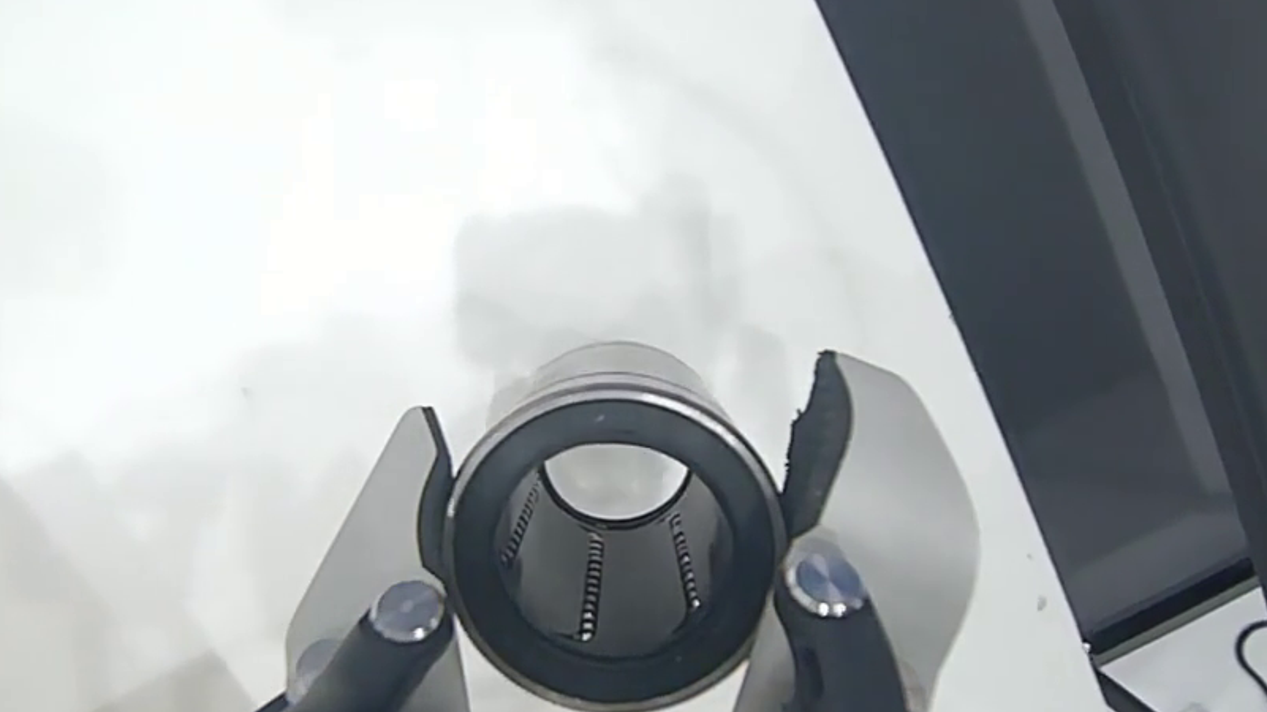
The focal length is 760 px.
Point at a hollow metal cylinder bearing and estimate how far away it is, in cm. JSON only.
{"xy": [567, 554], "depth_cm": 13.6}
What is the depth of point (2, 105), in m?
0.166
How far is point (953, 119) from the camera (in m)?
0.772
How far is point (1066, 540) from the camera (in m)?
0.837
